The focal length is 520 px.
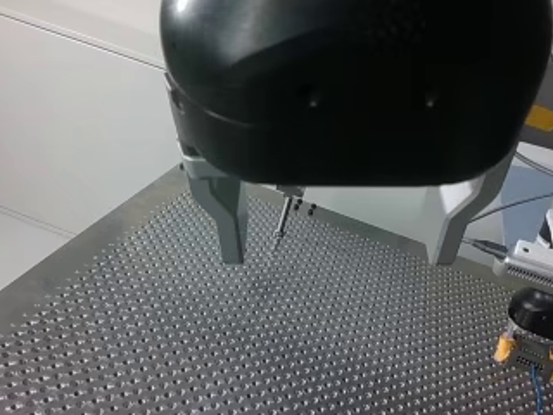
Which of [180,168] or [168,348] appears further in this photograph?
[180,168]

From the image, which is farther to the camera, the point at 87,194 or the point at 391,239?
the point at 87,194

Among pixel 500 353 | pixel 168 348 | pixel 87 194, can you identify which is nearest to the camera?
pixel 500 353

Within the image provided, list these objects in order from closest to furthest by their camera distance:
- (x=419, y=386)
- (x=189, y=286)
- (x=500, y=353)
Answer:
(x=500, y=353) → (x=419, y=386) → (x=189, y=286)

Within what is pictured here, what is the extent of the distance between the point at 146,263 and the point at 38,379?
235 millimetres

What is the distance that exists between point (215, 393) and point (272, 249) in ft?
1.06

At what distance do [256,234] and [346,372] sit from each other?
0.32m

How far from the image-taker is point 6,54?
167.7cm

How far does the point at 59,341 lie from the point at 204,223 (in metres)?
0.34

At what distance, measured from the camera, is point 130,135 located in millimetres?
1672

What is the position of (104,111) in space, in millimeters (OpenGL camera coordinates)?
(-530, 296, -1663)

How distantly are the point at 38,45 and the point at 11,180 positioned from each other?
516 mm

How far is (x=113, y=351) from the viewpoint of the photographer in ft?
1.95

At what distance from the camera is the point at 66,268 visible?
699mm

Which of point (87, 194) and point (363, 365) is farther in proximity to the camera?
point (87, 194)

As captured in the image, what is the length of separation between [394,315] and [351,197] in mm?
761

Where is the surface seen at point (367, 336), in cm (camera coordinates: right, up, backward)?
(12.7, -18.1, -72.7)

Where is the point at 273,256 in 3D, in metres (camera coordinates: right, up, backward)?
(-0.004, -0.080, -0.848)

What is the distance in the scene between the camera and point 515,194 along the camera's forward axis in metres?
1.26

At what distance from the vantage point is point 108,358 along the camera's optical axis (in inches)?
22.99

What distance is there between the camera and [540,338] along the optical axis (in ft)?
1.74

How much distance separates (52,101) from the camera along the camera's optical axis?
66.98 inches

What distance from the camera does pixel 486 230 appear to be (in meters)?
1.30
